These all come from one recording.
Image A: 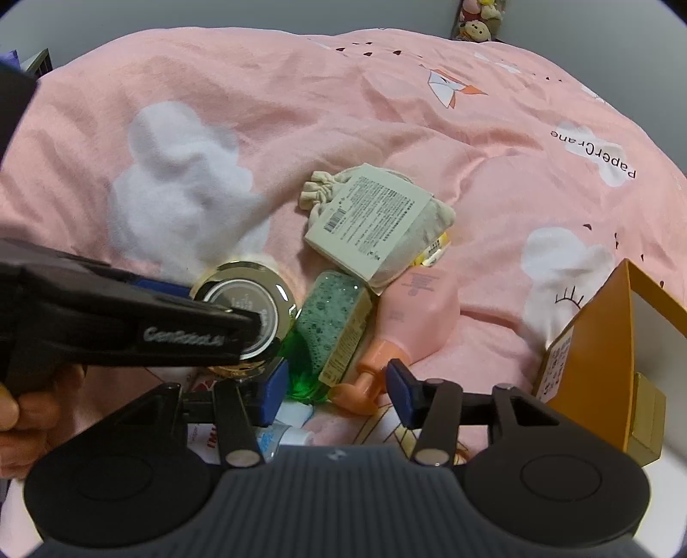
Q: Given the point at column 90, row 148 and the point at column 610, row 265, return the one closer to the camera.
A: the point at column 90, row 148
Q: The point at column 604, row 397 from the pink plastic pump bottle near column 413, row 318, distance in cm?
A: 11.6 centimetres
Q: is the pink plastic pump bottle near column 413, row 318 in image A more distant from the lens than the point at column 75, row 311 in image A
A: yes
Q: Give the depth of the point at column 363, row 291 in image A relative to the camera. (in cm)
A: 18.7 centimetres
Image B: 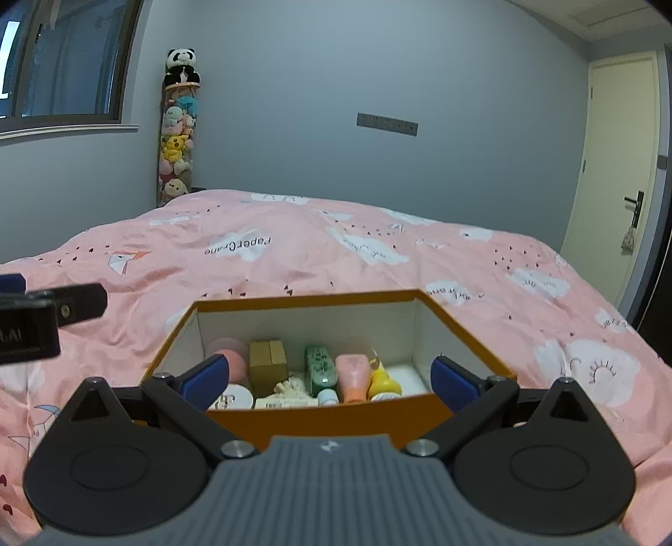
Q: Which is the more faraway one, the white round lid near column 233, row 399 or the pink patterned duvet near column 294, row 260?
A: the pink patterned duvet
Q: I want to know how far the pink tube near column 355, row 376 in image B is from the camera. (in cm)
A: 35.0 centimetres
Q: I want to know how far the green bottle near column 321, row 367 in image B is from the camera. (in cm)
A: 35.9 centimetres
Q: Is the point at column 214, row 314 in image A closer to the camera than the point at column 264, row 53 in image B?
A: yes
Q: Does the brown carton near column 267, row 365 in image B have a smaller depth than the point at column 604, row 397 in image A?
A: no
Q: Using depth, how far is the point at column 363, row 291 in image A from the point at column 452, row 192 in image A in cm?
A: 14.9 centimetres
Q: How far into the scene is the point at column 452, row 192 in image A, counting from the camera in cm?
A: 26.9 centimetres
